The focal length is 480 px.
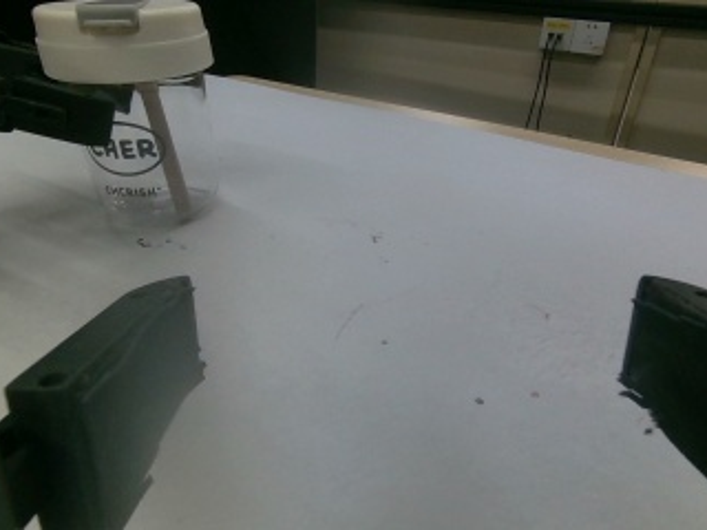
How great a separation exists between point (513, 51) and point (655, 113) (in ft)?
1.387

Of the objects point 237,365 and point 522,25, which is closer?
point 237,365

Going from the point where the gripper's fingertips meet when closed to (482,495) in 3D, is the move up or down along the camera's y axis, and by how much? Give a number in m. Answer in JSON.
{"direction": "down", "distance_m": 0.064}

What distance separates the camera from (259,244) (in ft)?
0.889

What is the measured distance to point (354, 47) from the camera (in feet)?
5.196

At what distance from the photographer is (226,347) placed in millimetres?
201

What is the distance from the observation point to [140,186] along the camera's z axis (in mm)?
266

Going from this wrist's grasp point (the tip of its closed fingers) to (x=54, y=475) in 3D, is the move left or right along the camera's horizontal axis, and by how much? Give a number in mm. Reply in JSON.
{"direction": "left", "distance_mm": 50}

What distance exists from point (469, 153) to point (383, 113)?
0.414 ft

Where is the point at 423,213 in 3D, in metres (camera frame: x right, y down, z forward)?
(0.044, -0.033, 0.302)

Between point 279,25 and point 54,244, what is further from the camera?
point 279,25

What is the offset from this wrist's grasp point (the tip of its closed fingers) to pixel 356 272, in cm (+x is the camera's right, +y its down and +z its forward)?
(-1.0, -0.2, 13.4)

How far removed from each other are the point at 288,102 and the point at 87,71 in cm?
30.4

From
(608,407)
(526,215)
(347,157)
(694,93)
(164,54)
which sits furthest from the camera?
(694,93)

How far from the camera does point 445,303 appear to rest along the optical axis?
0.224m

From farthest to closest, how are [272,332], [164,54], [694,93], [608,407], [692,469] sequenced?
[694,93] > [164,54] > [272,332] > [608,407] > [692,469]

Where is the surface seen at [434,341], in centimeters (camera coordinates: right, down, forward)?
(3.4, 3.2, 20.3)

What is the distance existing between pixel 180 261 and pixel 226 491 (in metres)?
0.139

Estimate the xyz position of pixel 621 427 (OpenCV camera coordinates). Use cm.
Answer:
(9.4, 5.7, 16.5)

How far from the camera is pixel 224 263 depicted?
0.254m

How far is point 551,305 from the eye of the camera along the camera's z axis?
0.223 m

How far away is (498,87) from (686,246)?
4.258 feet

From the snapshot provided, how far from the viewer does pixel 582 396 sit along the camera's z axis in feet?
0.579

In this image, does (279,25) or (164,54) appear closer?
(164,54)

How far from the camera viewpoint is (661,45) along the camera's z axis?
1198 millimetres

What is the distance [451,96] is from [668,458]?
1496mm

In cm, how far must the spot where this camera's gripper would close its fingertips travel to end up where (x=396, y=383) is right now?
8.2
